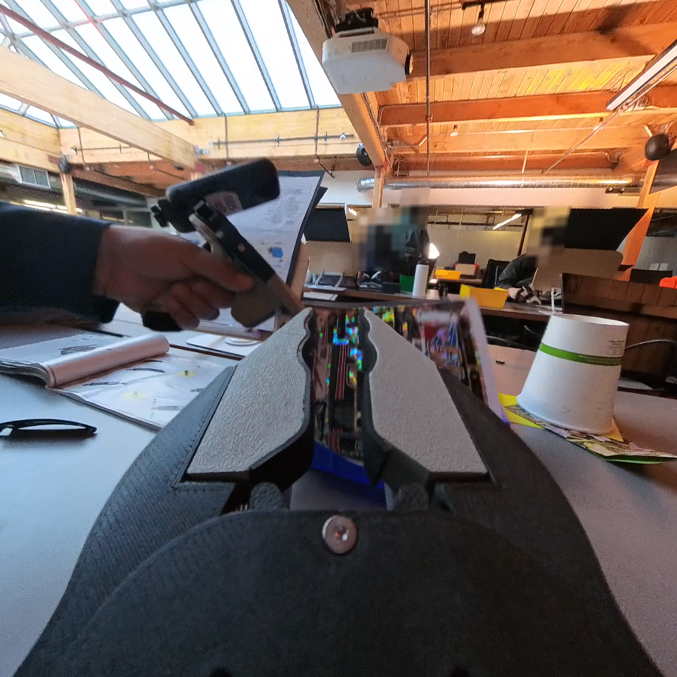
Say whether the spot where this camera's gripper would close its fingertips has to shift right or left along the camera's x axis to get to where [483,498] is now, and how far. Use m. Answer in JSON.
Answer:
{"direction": "right", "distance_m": 0.031}

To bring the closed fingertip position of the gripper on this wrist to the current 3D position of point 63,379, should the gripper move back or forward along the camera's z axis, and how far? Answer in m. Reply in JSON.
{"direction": "forward", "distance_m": 0.277}

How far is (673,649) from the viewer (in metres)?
0.123

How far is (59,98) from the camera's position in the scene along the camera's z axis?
4.328m

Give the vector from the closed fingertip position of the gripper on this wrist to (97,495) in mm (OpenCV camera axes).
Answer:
(-216, 155, 102)

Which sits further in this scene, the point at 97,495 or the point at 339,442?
the point at 97,495

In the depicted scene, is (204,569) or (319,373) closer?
(204,569)

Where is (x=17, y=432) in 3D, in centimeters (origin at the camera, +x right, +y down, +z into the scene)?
(-36.7, 10.8, 32.5)

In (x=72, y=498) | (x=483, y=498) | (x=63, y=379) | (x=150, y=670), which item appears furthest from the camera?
(x=63, y=379)

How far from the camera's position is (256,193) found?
11.76 inches

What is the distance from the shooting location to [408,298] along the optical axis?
5.478 feet

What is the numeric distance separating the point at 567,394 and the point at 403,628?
339mm

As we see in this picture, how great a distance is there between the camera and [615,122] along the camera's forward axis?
4604 mm

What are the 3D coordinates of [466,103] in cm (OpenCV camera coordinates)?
(201.8, -370.0, 447.2)

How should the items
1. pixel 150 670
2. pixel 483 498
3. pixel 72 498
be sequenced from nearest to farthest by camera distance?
1. pixel 150 670
2. pixel 483 498
3. pixel 72 498

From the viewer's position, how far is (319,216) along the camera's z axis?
158.6 centimetres

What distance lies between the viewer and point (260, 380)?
89 mm

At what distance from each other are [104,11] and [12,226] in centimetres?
698.0

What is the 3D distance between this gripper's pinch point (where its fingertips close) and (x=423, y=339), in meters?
0.086

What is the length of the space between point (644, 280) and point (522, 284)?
814 millimetres

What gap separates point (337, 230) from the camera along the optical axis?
1646mm

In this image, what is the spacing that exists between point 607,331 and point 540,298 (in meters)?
1.730

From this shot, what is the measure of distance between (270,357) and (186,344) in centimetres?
65.9

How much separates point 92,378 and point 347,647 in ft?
1.892

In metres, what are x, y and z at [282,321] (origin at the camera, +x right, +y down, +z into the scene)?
(-0.090, -0.028, 0.461)

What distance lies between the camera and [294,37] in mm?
4778
